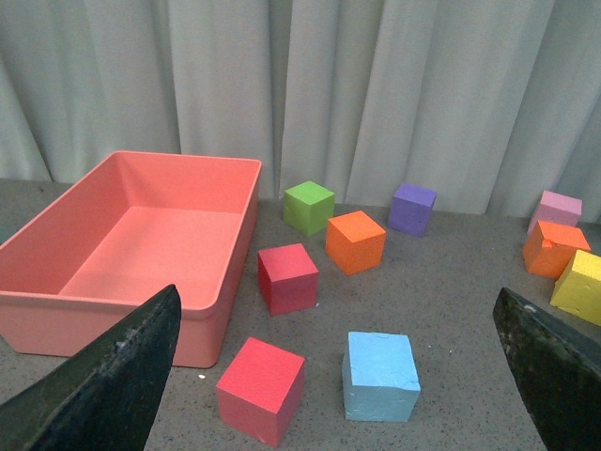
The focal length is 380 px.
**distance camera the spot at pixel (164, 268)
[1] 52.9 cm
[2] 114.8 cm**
1

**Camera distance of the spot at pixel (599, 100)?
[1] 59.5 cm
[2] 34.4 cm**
1

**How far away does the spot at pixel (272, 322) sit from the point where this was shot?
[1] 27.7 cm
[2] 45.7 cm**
2

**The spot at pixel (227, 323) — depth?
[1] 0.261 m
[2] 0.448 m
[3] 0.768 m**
2

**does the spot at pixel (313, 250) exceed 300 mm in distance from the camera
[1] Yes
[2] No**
1

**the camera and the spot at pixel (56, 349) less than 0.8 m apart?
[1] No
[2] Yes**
2

